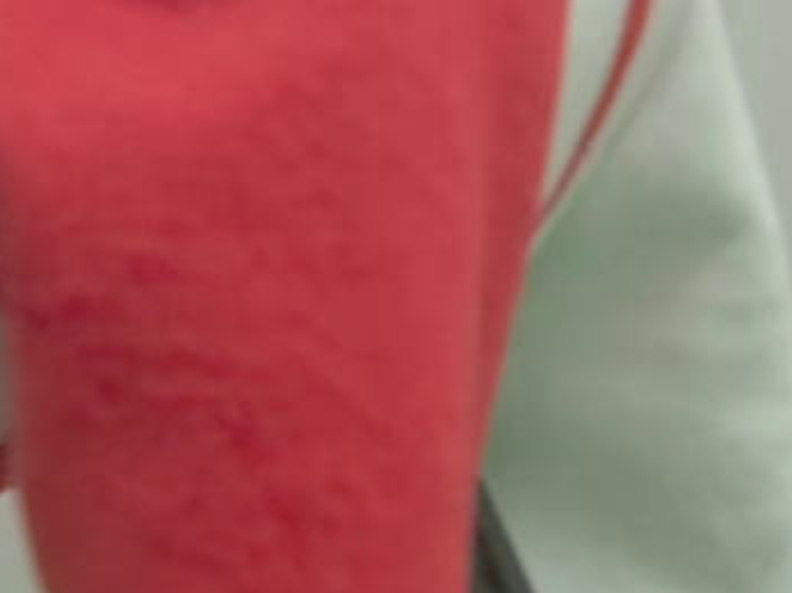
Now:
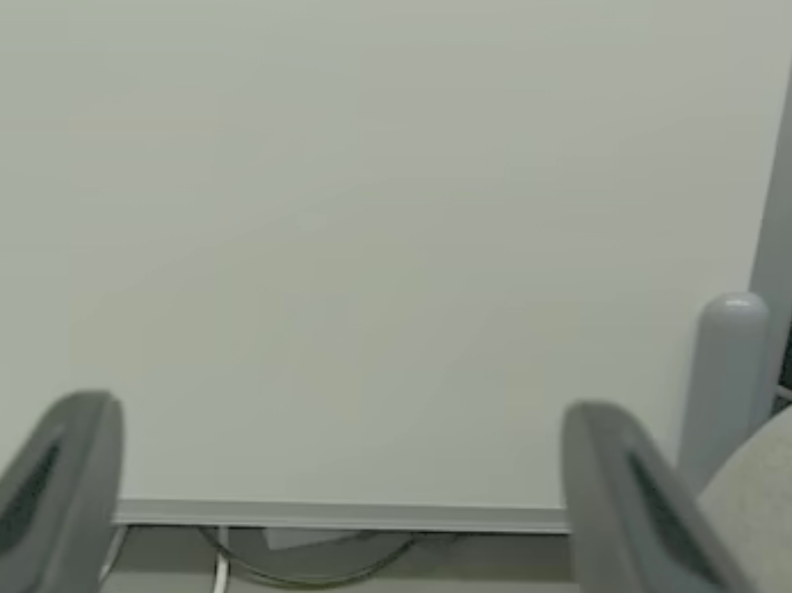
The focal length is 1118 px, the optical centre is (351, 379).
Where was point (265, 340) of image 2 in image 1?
out of view
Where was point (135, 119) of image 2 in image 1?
out of view
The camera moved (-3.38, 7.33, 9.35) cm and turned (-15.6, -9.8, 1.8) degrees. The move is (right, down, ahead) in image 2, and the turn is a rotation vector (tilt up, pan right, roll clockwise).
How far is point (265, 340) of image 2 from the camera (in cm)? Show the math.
In image 1: out of view, so can't triangulate
Depth ~ 67.8 cm
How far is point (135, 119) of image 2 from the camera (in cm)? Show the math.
In image 1: out of view, so can't triangulate
Depth ~ 61.2 cm
